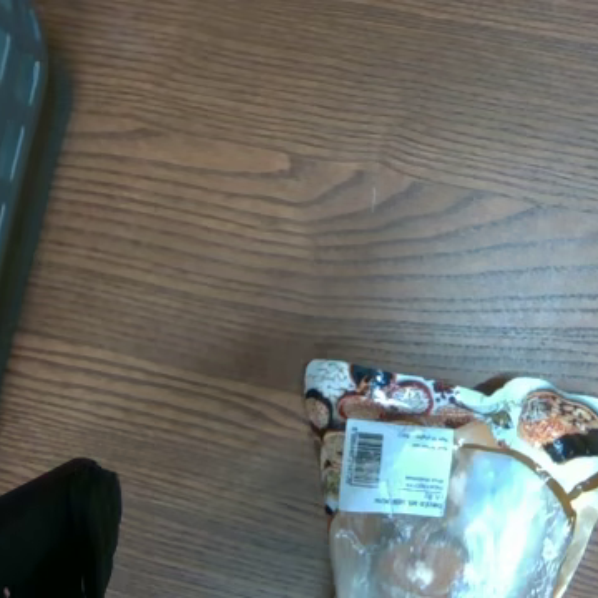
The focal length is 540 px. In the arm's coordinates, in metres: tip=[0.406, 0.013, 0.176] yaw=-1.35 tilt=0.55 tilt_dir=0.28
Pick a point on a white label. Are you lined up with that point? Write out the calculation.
White label: at (397, 455)
Going straight down, the gripper lands at: (380, 404)
Error right in the image ≈ 0.008 m
Error up in the image ≈ -0.021 m
Image right, in the arm's axes = (cos(yaw), sin(yaw)) = (cos(-1.35), sin(-1.35)) = (0.219, -0.976)
Image up, in the arm's axes = (-sin(yaw), cos(yaw)) = (0.976, 0.219)
Move = error right × image right + error up × image up = 0.008 × (0.219, -0.976) + (-0.021) × (0.976, 0.219) = (-0.019, -0.012) m
Target = tip + move = (0.406, 0.013) + (-0.019, -0.012) = (0.387, 0.001) m
Distance to move = √((-0.019)² + (-0.012)²) = 0.022 m
Lined up (within 0.02 m)? 0.022 ≥ 0.02, so no
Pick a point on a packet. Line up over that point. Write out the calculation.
Packet: at (464, 472)
Going straight down, the gripper lands at: (380, 404)
Error right in the image ≈ 0.038 m
Error up in the image ≈ -0.030 m
Image right, in the arm's axes = (cos(yaw), sin(yaw)) = (cos(-1.35), sin(-1.35)) = (0.219, -0.976)
Image up, in the arm's axes = (-sin(yaw), cos(yaw)) = (0.976, 0.219)
Move = error right × image right + error up × image up = 0.038 × (0.219, -0.976) + (-0.030) × (0.976, 0.219) = (-0.021, -0.044) m
Target = tip + move = (0.406, 0.013) + (-0.021, -0.044) = (0.385, -0.031) m
Distance to move = √((-0.021)² + (-0.044)²) = 0.049 m
Already lined up (within 0.02 m)? 0.049 ≥ 0.02, so no
